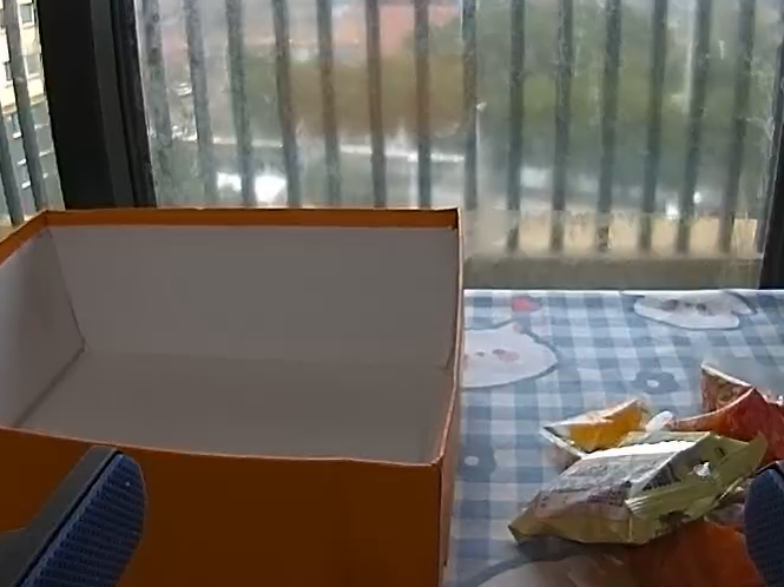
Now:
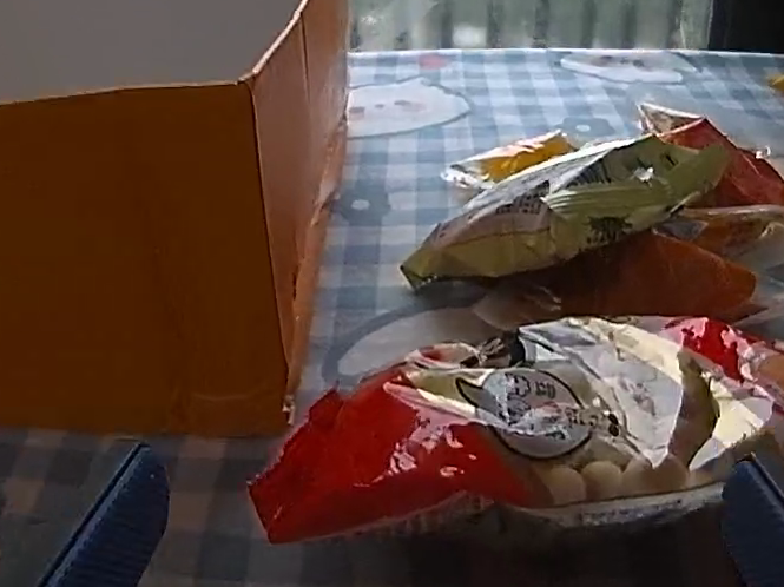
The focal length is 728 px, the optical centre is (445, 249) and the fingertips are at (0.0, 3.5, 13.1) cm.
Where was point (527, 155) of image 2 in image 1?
[608, 427]
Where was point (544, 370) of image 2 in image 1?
out of view
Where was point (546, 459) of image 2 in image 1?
out of view
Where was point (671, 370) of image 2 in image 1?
out of view
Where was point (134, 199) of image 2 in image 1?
[343, 526]
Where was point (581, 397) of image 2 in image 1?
out of view
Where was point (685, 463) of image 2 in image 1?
out of view
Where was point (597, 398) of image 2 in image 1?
out of view
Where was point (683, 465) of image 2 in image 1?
out of view
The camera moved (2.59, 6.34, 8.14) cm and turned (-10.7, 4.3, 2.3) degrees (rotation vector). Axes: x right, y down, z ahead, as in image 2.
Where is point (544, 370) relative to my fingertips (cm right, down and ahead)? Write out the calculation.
Match in image 1: out of view, so can't triangulate
Depth ≈ 17.3 cm
Right of the camera = (x - centre x) * depth / focal length = (544 - 445) * 17.3 / 728 = 2.4 cm
Down from the camera = (y - centre y) * depth / focal length = (370 - 249) * 17.3 / 728 = 2.9 cm
Offset = (right, down, depth) - fingertips = (2.4, 2.9, 17.3) - (0.0, 3.5, 13.1) = (2.4, -0.6, 4.2) cm
Between the fingers? no
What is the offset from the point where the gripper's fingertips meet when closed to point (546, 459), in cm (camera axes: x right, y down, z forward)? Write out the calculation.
Match in image 1: out of view, so can't triangulate
Depth ≈ 14.0 cm
Right of the camera ≈ 2.0 cm
Down from the camera ≈ 4.2 cm
Offset = (right, down, depth) - fingertips = (2.0, 4.2, 14.0) - (0.0, 3.5, 13.1) = (2.0, 0.7, 0.9) cm
Between the fingers? maybe
